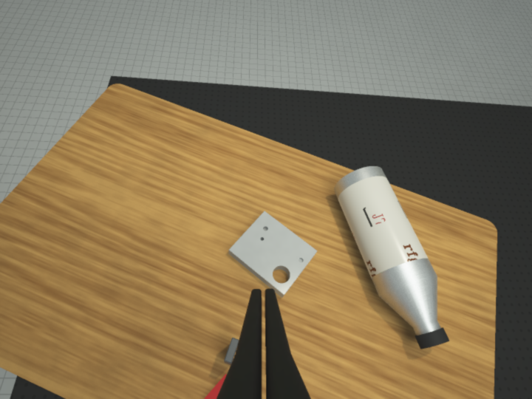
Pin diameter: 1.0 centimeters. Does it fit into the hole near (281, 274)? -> yep
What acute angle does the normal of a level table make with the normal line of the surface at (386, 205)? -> ~1 deg
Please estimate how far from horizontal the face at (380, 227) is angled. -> ~31 deg
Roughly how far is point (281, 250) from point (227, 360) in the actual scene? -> ~13.9 centimeters
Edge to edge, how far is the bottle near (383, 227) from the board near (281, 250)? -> ~4.8 centimeters
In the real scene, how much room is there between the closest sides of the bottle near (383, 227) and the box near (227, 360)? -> ~16.2 centimeters
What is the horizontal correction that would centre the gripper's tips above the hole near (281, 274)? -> ~9.2 centimeters
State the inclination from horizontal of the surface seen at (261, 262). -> ~0 deg
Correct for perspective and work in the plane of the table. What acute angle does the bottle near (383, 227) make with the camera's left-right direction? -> ~74 deg
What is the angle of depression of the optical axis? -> ~61 deg
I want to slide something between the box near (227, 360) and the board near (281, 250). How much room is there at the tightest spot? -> ~7.0 centimeters
